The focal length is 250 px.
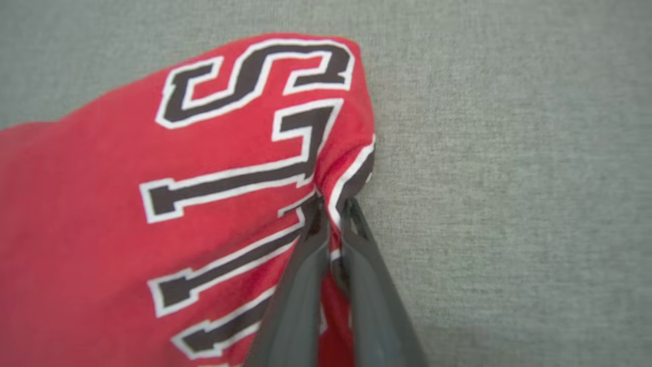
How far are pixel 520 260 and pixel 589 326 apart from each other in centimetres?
3.4

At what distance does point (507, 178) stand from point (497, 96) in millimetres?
37

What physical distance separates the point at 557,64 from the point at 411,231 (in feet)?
0.328

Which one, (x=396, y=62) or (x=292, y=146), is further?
(x=396, y=62)

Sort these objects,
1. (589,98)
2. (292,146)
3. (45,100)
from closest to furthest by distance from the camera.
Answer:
1. (292,146)
2. (589,98)
3. (45,100)

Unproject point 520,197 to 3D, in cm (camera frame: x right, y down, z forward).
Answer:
(7.8, 0.6, 9.7)

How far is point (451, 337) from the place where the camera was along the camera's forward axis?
9.2 centimetres

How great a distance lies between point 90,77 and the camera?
137mm

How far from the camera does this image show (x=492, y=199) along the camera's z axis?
9.8cm

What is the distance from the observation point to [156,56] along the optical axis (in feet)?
0.438

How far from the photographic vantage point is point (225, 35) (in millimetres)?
131

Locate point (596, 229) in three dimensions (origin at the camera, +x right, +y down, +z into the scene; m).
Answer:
(0.106, 0.018, 0.092)

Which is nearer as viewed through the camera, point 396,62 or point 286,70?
point 286,70

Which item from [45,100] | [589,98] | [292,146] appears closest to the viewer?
[292,146]

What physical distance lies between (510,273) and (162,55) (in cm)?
19.2

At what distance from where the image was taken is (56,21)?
156 mm

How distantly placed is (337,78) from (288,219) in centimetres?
5.2

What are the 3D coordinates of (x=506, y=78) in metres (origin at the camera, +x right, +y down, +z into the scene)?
(0.080, -0.046, 0.108)

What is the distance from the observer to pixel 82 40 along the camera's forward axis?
146 millimetres

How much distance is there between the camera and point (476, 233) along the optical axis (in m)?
0.097

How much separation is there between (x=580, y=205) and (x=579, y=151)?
0.022 meters

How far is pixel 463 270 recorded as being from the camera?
95 mm

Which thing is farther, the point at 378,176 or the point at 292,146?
the point at 378,176
